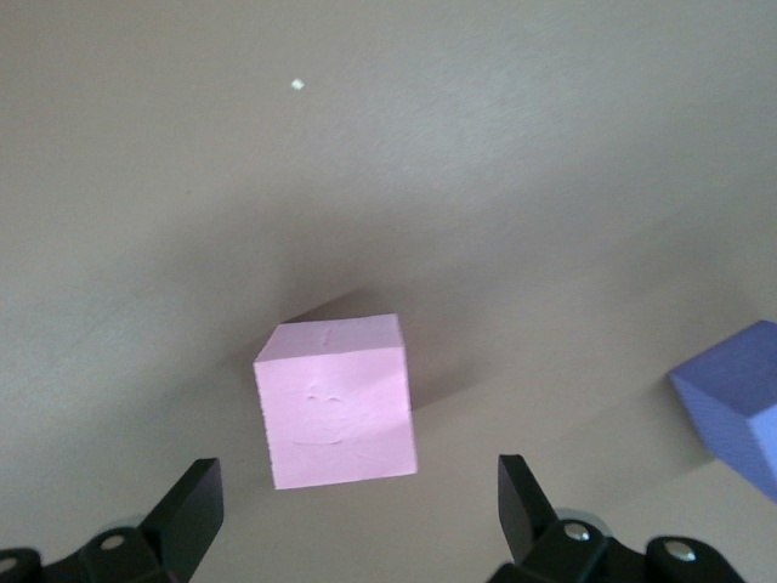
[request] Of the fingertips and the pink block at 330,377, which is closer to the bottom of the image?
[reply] the fingertips
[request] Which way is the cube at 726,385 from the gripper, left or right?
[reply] right
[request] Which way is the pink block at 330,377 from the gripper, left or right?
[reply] left
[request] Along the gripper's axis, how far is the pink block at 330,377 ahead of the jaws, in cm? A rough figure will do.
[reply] 4
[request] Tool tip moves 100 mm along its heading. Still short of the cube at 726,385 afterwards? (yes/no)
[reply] no
